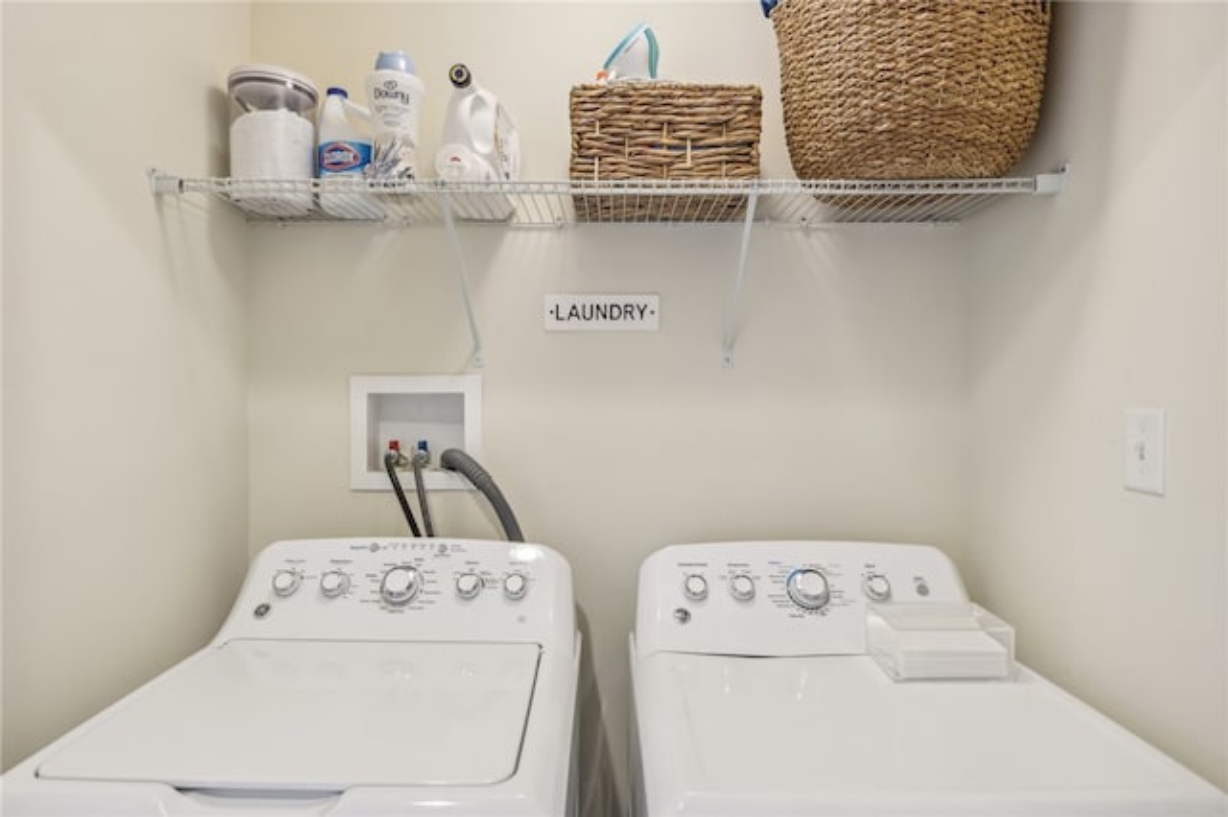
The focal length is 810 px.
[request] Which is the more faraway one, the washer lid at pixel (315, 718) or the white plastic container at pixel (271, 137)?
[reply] the white plastic container
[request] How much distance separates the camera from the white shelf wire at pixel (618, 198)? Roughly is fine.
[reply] 150 cm
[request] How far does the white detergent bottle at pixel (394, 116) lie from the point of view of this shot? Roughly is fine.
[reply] 145 cm
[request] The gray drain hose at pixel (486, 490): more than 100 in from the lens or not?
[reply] no
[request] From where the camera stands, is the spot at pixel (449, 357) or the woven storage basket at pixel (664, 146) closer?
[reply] the woven storage basket at pixel (664, 146)
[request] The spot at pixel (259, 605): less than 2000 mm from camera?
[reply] yes
